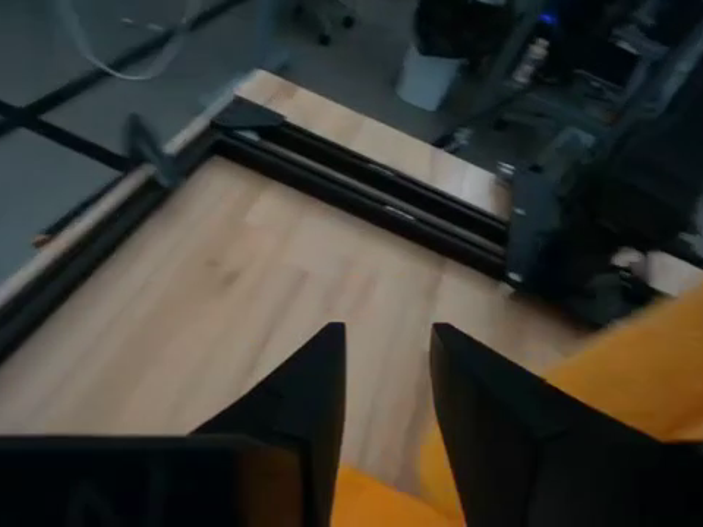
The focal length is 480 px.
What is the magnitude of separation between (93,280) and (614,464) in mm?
356

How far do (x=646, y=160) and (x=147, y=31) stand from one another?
8.165ft

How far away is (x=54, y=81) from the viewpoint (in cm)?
184.1

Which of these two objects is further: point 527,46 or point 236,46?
point 236,46

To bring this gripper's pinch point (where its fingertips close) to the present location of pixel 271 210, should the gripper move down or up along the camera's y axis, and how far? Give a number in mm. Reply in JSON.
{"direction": "up", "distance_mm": 69}

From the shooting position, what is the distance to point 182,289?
13.89 inches

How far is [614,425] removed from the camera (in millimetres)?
62

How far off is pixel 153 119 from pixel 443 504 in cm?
191.5

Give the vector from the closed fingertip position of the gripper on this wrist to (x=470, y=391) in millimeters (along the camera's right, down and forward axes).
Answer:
(11, 3, -25)

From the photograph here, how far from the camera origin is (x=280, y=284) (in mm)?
383

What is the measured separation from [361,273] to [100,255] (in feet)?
0.674

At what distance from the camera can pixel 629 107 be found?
1.987m

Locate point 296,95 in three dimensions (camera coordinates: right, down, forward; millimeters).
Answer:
(-68, -207, 586)

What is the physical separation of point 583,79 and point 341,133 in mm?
2096

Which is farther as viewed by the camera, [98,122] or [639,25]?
[639,25]

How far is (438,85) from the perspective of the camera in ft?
7.921

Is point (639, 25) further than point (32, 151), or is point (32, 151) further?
point (639, 25)

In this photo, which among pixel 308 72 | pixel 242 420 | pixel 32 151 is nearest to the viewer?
pixel 242 420

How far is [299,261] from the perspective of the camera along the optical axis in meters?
0.406

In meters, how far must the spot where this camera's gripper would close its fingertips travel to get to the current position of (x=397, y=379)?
0.257

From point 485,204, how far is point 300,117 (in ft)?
0.782

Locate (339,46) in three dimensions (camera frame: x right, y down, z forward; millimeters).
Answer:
(-70, -1240, 2709)

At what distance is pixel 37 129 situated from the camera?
1.643 metres

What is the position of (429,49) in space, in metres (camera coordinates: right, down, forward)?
(0.362, -0.989, 2.189)

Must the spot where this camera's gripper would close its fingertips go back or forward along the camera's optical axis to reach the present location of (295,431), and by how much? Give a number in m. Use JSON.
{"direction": "back", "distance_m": 0.049}

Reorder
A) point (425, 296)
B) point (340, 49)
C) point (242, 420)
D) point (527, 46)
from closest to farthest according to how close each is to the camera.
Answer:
point (242, 420) < point (425, 296) < point (527, 46) < point (340, 49)

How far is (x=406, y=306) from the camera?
408mm
